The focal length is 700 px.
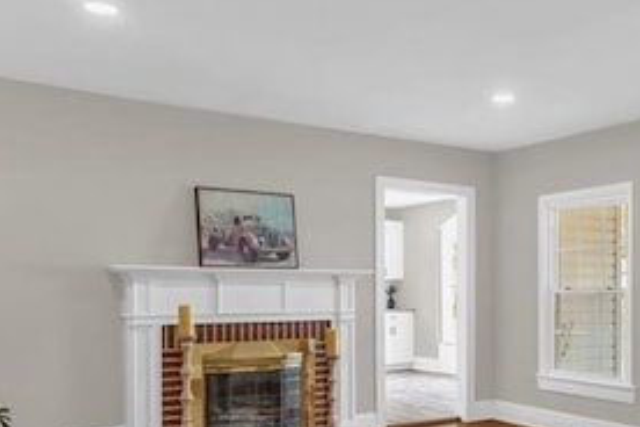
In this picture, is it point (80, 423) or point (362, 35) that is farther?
point (80, 423)

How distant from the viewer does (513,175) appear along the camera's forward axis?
6.49m

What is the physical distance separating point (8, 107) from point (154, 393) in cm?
203

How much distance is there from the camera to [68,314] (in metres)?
5.03

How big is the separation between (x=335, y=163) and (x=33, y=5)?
2.74m

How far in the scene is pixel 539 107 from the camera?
5000 mm

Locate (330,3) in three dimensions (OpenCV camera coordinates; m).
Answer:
(0.08, -0.96, 3.45)

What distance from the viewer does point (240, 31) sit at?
3894 millimetres

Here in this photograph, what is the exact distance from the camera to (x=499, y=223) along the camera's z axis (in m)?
6.63

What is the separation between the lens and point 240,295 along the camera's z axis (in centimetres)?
544

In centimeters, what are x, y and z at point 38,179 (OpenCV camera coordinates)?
(-173, -17, 508)

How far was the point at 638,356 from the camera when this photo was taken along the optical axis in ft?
16.4

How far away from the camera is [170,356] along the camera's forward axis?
518 centimetres

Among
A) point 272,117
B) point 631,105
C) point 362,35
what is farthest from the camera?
point 272,117

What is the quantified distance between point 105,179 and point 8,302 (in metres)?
1.00

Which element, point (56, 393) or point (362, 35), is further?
point (56, 393)

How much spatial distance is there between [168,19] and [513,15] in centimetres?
169

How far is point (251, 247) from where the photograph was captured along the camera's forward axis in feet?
18.4

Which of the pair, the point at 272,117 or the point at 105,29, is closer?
the point at 105,29

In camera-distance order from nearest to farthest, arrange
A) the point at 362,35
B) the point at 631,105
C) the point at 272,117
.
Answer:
the point at 362,35 < the point at 631,105 < the point at 272,117

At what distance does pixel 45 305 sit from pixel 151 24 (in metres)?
2.10

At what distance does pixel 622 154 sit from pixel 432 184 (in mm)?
1762

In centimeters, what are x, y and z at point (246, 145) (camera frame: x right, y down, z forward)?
(-50, -50, 572)
